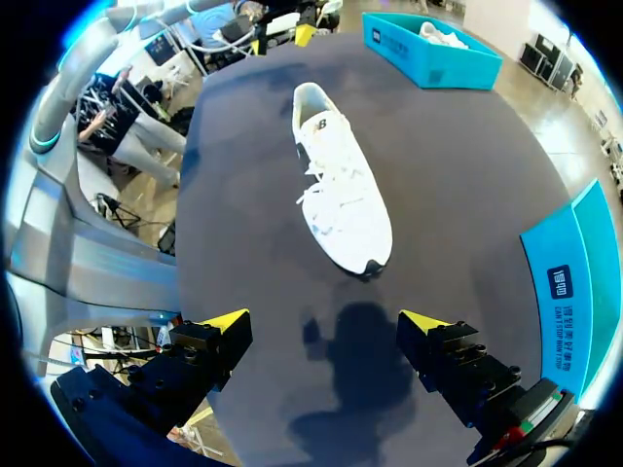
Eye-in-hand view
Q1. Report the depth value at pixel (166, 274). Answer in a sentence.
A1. The distance from the camera to pixel (166, 274) comes out to 56.3 centimeters.

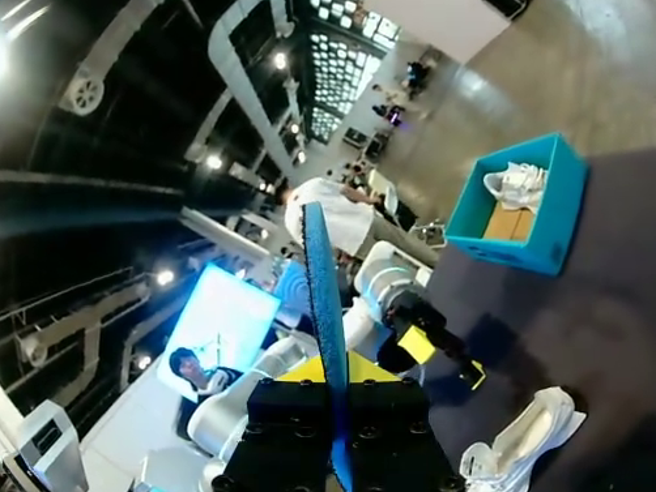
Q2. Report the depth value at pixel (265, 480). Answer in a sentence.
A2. The distance from the camera to pixel (265, 480) comes out to 4.8 centimeters.

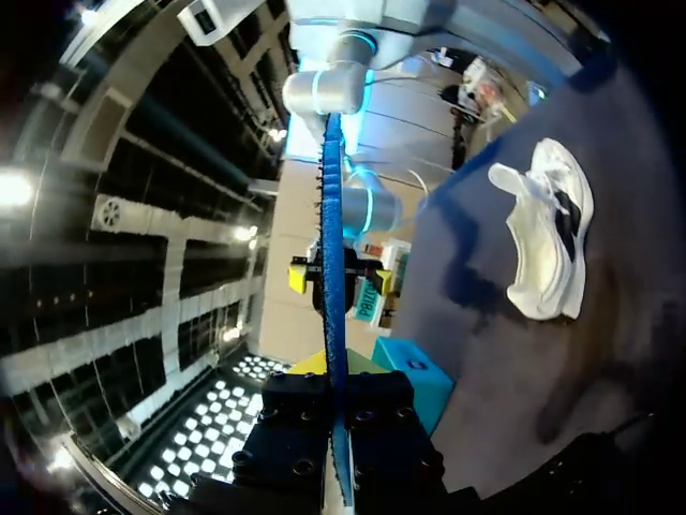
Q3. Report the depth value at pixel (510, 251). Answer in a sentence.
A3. The distance from the camera to pixel (510, 251) comes out to 36.6 centimeters.

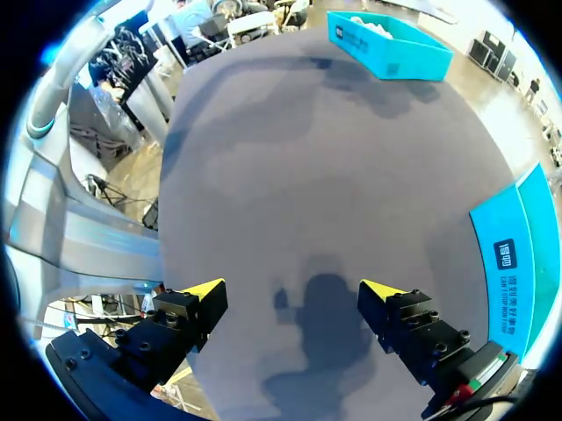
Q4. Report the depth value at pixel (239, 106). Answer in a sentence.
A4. The distance from the camera to pixel (239, 106) comes out to 40.3 centimeters.

